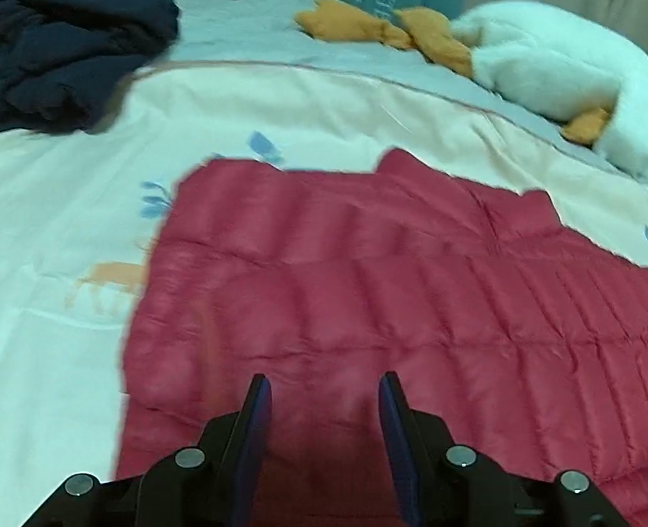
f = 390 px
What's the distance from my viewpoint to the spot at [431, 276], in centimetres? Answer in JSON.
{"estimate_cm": 19.4}
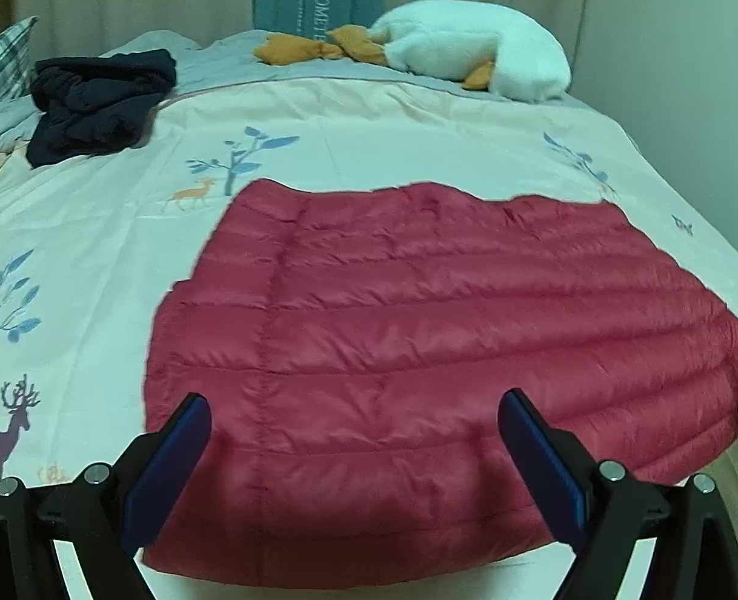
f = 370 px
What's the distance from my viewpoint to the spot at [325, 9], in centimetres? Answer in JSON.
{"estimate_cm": 100.2}
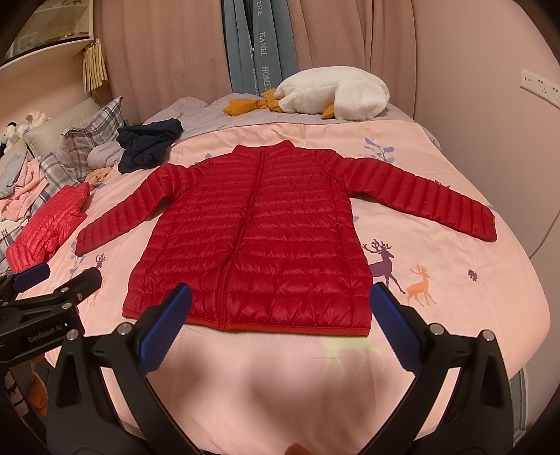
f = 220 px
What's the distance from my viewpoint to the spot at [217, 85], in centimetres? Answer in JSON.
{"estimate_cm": 119.7}
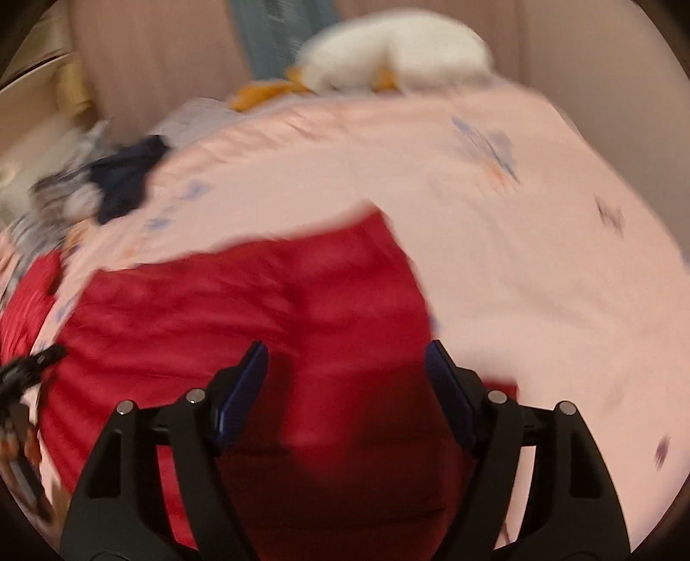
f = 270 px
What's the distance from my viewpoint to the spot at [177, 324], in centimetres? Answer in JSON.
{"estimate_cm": 15.3}
